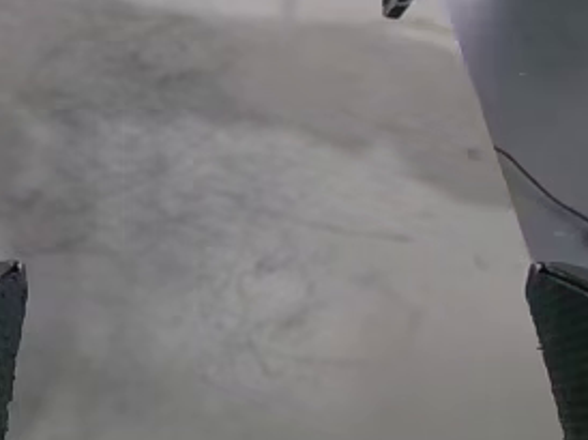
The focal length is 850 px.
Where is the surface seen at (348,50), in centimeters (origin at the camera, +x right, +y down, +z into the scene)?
(2.3, -7.4, 37.3)

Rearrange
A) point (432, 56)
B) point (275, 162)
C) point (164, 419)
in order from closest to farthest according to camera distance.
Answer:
point (164, 419) → point (275, 162) → point (432, 56)

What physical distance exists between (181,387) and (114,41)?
153 mm

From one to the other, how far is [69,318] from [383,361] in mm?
99

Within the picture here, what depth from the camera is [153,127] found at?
12.01 inches

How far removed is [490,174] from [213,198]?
0.121m

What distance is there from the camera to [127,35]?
13.10 inches

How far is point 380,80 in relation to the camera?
36.7cm

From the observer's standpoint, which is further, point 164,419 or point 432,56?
point 432,56

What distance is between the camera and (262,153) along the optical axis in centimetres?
31.4

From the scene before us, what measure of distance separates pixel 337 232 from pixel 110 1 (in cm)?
13.9

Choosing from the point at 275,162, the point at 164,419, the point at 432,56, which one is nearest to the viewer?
the point at 164,419

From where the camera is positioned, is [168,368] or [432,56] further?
[432,56]

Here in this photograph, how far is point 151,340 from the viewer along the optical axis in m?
0.248

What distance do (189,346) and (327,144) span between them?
112mm

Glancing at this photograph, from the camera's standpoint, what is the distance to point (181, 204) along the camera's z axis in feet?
0.938

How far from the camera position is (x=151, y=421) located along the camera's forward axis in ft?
0.757

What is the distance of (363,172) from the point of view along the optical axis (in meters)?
0.326

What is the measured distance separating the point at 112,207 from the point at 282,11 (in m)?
0.146

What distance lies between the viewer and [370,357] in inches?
10.63

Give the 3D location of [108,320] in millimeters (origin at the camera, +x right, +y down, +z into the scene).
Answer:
(-56, 30, 247)

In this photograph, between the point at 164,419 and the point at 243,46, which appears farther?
the point at 243,46

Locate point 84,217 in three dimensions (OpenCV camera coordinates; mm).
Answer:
(-68, -1, 268)
